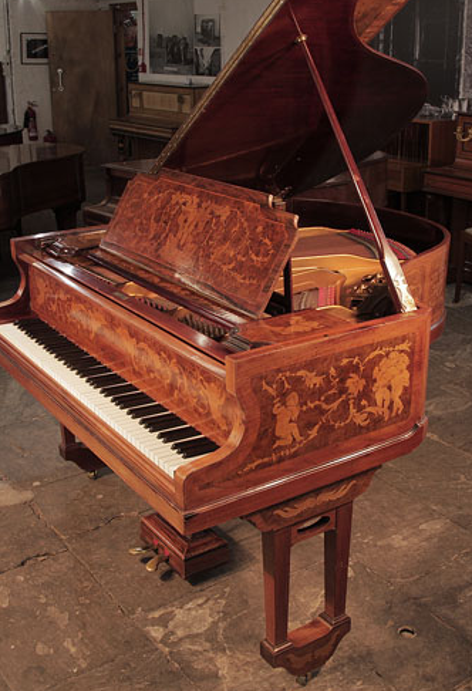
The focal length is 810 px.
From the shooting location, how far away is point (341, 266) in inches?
120

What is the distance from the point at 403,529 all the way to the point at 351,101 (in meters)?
1.57

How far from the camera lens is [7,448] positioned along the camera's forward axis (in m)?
3.64

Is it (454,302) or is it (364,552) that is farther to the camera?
(454,302)

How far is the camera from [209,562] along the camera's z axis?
275 cm

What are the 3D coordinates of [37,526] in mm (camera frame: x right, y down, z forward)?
(-743, 678, 3049)

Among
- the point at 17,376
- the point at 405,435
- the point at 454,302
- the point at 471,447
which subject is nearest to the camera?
the point at 405,435

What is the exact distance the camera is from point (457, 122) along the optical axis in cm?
580

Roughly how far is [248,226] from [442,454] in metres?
1.78

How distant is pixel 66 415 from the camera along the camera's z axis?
2.33 metres

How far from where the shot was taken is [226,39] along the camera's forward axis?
9.06 meters

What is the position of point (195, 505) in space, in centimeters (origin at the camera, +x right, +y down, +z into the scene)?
(-9, 35, 180)

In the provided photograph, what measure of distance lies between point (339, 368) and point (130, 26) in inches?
413

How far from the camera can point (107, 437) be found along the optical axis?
6.89 feet

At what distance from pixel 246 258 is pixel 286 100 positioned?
729 millimetres

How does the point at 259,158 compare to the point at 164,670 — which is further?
the point at 259,158

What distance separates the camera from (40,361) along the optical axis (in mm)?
2532

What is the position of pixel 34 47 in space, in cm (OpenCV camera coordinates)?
(-305, -452, 1208)

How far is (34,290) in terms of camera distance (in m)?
2.89

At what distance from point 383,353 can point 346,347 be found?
0.13 meters

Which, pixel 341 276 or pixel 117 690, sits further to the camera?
pixel 341 276

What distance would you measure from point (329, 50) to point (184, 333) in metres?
1.04

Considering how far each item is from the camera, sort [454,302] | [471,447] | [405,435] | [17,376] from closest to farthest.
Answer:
[405,435], [17,376], [471,447], [454,302]
